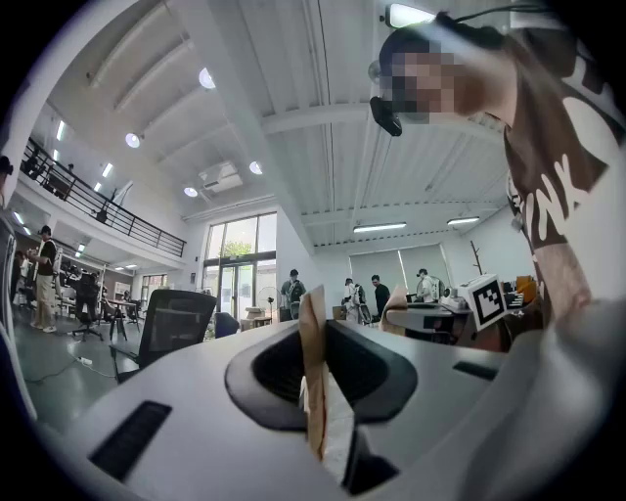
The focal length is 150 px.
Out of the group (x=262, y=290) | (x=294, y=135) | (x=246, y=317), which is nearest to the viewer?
(x=294, y=135)

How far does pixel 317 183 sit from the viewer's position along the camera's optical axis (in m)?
2.158

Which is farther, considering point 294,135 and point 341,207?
point 341,207

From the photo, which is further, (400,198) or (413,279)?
(413,279)

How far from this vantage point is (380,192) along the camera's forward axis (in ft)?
8.039

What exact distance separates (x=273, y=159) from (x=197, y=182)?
5708 mm

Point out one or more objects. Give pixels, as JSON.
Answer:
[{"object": "ceiling", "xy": [293, 88]}]

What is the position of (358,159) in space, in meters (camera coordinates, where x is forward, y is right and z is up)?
(1.756, 0.577, 1.212)

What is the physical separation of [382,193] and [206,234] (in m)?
6.909

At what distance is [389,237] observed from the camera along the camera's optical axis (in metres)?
4.683

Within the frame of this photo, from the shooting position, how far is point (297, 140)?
1461 millimetres

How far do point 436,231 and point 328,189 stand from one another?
481.9cm

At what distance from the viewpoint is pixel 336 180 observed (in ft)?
6.973

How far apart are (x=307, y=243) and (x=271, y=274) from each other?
2.024m

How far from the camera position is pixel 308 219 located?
2.965 metres

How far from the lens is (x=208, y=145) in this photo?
3.748 meters

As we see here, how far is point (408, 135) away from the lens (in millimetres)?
1411

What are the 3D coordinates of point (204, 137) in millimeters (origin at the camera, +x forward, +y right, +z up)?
(3450, -3595, 3658)
